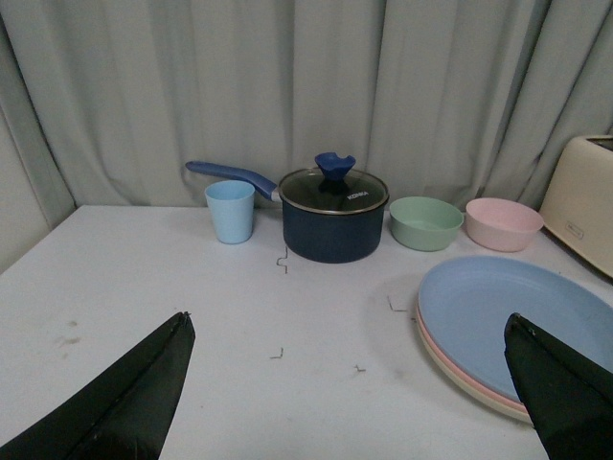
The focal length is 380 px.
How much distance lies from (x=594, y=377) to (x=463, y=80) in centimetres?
59.2

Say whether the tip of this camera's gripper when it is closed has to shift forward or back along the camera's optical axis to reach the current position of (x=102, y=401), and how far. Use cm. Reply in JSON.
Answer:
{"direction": "back", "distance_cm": 3.4}

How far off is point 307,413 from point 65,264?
0.429 m

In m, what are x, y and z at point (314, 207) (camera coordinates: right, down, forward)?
(0.012, -0.039, 0.531)

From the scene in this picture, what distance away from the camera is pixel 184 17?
1.744ft

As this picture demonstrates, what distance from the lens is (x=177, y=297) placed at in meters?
0.506

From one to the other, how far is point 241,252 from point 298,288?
125mm

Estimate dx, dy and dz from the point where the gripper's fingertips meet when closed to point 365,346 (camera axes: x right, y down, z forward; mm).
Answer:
(59, 105, 334)

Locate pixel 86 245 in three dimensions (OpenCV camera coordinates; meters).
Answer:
(-0.349, 0.016, 0.603)

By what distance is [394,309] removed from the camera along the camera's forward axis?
1.611 ft

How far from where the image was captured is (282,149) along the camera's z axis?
2.089 ft

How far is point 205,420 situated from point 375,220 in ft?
1.123

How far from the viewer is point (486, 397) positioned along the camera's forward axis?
1.128ft

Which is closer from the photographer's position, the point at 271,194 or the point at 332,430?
the point at 332,430

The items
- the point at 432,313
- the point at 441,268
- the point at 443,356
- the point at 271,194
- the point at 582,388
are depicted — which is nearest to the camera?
the point at 582,388

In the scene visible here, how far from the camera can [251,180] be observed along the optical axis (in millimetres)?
624

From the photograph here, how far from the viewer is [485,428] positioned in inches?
13.78

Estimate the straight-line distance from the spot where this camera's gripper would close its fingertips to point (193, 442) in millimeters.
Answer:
307

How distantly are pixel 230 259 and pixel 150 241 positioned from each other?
0.145m

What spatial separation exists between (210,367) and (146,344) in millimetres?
352

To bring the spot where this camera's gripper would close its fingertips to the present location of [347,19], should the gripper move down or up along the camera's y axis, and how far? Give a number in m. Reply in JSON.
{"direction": "up", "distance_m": 0.318}

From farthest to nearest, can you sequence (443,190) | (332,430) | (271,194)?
(443,190) → (271,194) → (332,430)

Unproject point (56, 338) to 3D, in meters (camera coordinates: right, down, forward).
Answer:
(-0.291, 0.120, 0.441)

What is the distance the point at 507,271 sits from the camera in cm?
50.7

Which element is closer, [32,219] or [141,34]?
[141,34]

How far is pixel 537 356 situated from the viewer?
87 millimetres

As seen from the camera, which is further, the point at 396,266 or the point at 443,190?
the point at 443,190
